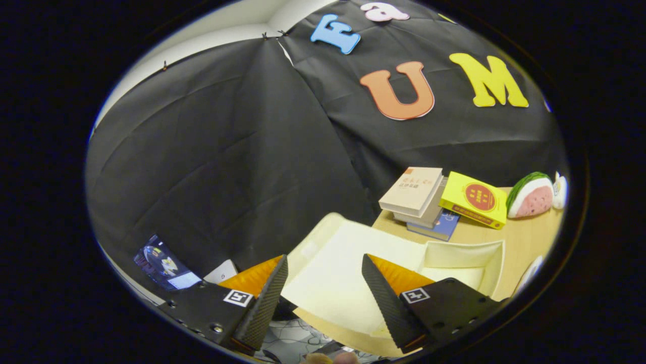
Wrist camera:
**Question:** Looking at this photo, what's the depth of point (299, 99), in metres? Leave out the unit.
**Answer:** 0.751

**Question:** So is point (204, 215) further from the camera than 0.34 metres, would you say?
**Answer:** Yep

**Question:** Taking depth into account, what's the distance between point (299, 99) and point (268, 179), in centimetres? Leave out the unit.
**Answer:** 51.0

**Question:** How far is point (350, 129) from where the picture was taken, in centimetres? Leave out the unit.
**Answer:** 82.4

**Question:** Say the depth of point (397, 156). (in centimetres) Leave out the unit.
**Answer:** 75.7

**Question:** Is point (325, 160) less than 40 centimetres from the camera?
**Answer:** Nope

